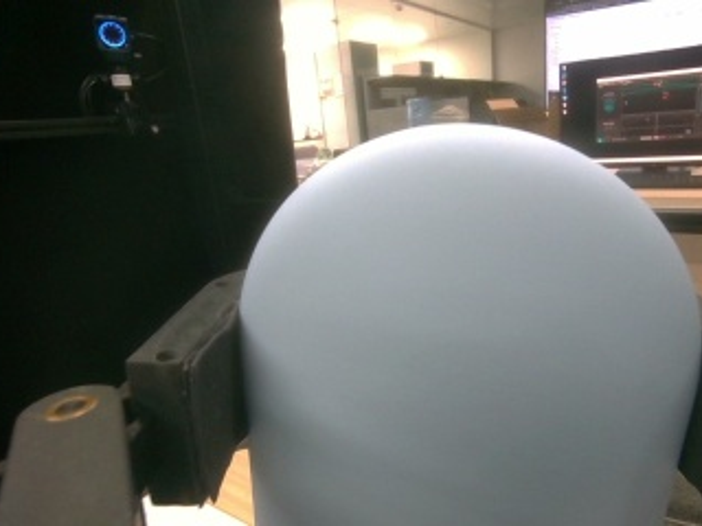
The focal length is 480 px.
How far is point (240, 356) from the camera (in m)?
0.081
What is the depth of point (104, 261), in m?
1.189
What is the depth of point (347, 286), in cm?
7.0
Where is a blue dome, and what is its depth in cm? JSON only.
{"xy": [468, 329], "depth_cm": 6.6}
